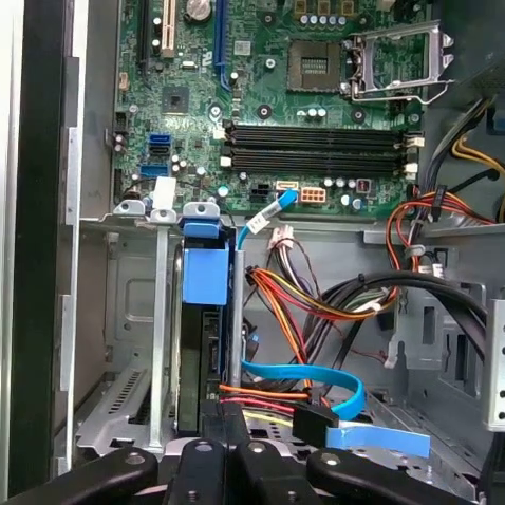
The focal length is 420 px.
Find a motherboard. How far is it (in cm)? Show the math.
Location: (236, 106)
Opposite edges: (116, 102), (422, 108)
Size in pixels = √((422 − 116)² + (108 − 102)²) = 306 px
True size ≈ 24.9 cm
Distance = focal length × true size / size in pixels = 420 × 24.9 / 306 = 34.2 cm
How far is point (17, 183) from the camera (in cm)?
18.7
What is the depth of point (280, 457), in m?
0.105
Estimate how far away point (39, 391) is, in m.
0.188
